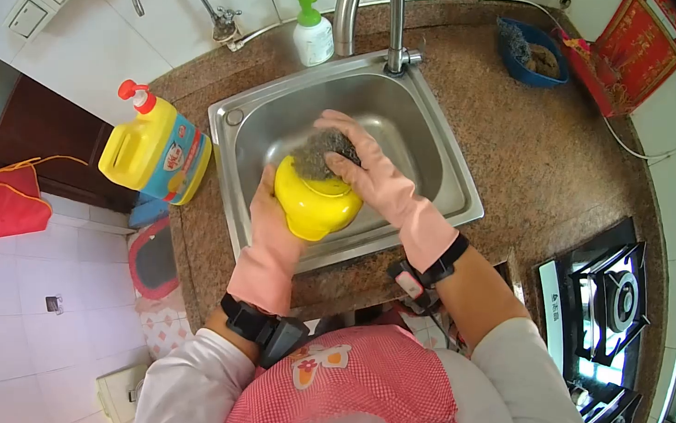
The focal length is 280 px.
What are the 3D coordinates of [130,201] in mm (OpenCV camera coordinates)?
(-1097, -74, 1223)

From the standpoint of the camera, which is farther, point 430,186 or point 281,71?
point 430,186

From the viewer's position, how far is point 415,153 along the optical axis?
25.29 inches

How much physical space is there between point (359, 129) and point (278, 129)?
32.9 cm

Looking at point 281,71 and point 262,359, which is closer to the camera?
point 262,359

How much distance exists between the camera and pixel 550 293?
16.32 inches

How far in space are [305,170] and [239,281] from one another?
5.85 inches

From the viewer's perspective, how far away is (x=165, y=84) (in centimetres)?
48.9

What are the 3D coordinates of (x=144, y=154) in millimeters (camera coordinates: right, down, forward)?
(-274, -88, 333)

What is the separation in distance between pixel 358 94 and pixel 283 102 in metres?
0.187

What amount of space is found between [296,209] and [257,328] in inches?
5.78

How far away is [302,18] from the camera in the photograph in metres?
0.423

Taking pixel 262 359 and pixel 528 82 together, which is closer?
pixel 262 359

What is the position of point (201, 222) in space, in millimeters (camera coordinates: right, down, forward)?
(-258, 19, 494)

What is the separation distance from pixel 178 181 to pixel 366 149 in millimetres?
322

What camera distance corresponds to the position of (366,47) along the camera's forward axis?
54.4 centimetres

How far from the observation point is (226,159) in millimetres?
517

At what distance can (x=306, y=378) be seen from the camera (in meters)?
0.224

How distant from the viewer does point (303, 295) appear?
1.490 feet

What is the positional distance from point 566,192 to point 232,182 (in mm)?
696

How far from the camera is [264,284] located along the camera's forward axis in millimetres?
298
